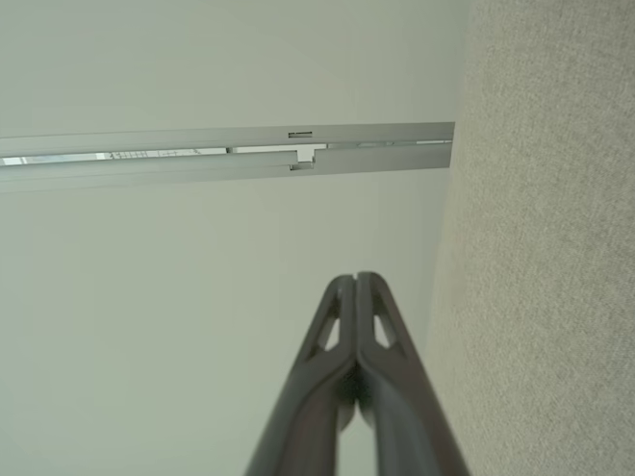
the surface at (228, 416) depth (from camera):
89.3 centimetres
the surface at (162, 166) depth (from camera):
62.9 centimetres
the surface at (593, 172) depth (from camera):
19.3 centimetres
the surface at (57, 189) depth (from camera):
64.0 centimetres
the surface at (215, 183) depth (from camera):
64.8 centimetres
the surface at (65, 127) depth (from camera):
60.0 centimetres
